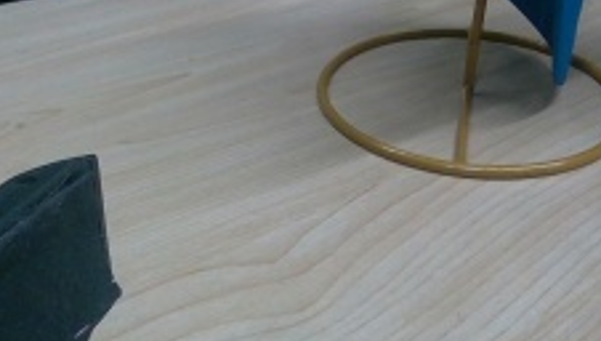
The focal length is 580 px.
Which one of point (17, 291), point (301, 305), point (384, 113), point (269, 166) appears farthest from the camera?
point (384, 113)

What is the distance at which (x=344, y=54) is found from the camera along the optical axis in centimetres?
34.0

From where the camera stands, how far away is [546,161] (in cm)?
24.8

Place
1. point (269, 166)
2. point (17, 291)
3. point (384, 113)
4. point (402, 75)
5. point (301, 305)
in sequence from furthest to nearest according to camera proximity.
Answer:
1. point (402, 75)
2. point (384, 113)
3. point (269, 166)
4. point (301, 305)
5. point (17, 291)

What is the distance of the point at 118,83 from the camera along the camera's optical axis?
1.071 feet

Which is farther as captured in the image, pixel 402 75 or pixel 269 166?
pixel 402 75

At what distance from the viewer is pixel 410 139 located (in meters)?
0.266

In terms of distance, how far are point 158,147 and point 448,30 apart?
0.203 meters

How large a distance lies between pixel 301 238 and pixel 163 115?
4.65 inches

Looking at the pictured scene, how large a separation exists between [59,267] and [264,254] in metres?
0.129

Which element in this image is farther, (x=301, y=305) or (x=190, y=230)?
(x=190, y=230)

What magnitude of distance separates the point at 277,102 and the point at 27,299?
0.235 m

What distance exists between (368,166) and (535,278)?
0.282 ft

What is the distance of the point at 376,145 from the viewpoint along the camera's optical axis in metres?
0.258

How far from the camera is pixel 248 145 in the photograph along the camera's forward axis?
0.885ft

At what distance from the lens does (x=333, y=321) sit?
18.3cm

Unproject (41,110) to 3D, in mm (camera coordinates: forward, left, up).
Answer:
(304, 135, 31)

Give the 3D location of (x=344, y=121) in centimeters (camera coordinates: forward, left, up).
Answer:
(27.7, -2.1, 2.4)

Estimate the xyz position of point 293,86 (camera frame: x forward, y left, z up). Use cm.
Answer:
(31.8, 0.3, 4.6)

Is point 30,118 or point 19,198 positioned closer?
point 19,198

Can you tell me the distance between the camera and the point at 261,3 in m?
0.427

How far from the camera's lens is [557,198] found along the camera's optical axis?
228 mm

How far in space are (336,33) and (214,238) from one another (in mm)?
206
